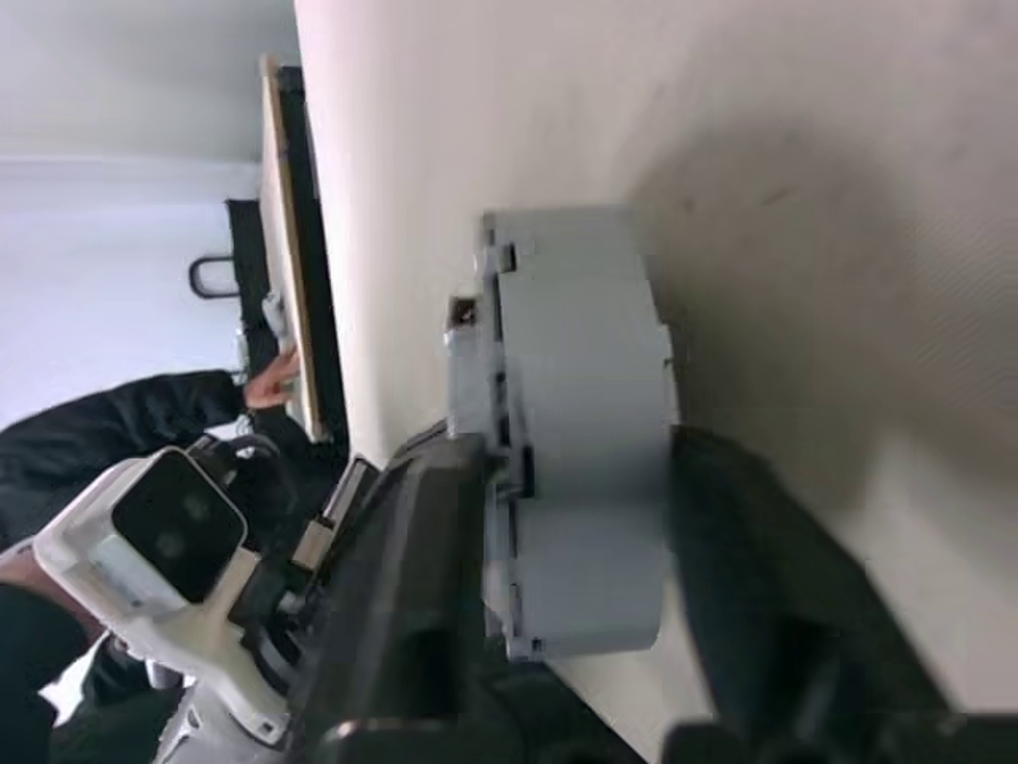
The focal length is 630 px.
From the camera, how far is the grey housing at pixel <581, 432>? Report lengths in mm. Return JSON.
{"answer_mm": 89}
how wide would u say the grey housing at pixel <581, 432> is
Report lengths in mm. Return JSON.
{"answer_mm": 27}
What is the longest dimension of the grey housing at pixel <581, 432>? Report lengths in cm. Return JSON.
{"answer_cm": 7.8}
